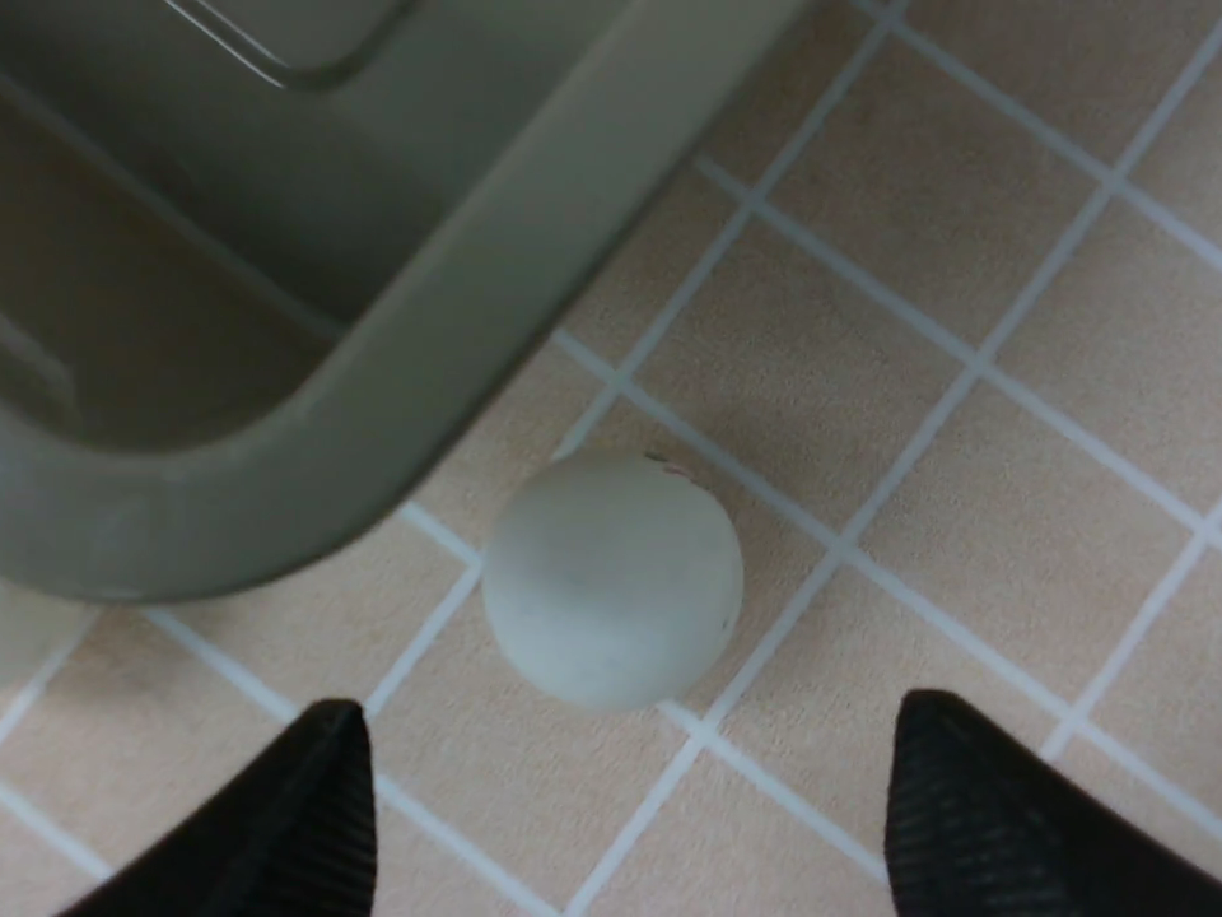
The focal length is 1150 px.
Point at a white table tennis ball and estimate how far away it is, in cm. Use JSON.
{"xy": [612, 549], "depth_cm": 16.7}
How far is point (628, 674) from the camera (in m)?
0.167
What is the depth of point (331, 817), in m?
0.101
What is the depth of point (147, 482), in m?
0.110
